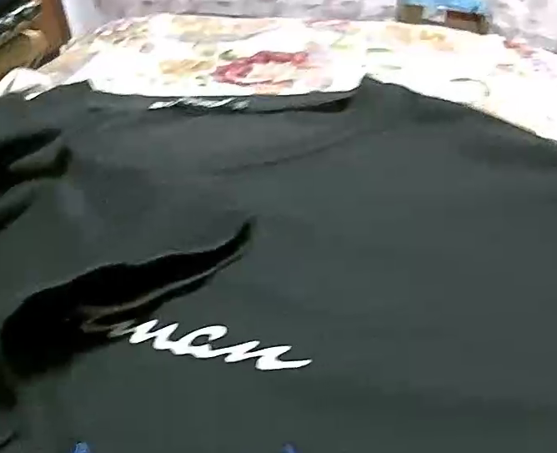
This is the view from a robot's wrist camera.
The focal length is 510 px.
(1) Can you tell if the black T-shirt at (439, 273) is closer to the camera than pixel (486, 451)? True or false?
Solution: false
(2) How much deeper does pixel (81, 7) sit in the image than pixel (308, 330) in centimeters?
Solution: Depth difference is 178.5 centimeters.
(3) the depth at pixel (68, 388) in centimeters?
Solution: Close to 12.4 centimeters.
